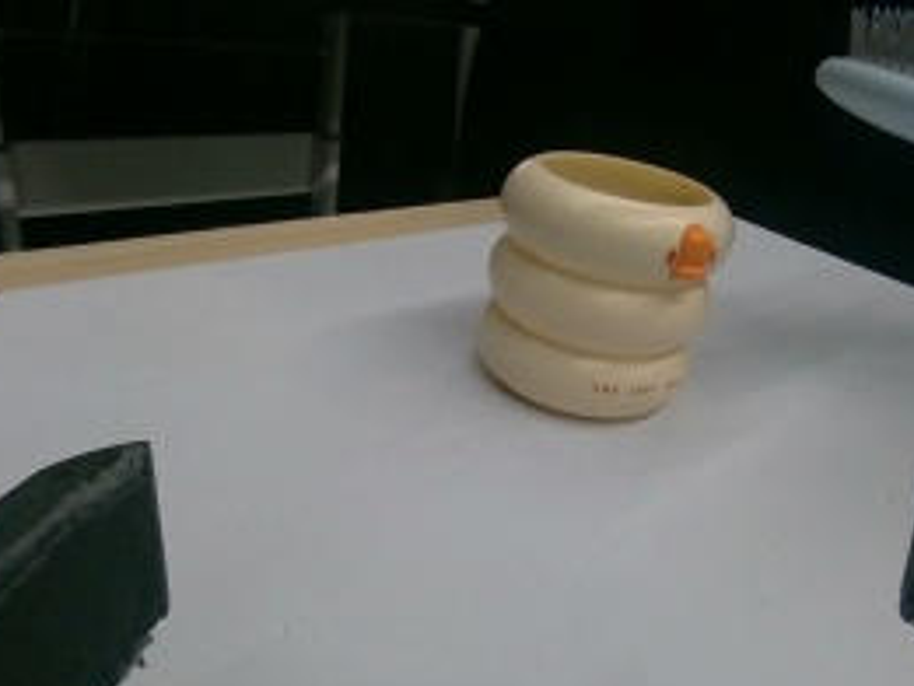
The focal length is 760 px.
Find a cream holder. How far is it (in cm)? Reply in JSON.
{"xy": [618, 239], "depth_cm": 29.9}
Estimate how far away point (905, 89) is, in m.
0.31
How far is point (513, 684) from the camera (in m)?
0.22
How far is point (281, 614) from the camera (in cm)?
22.6
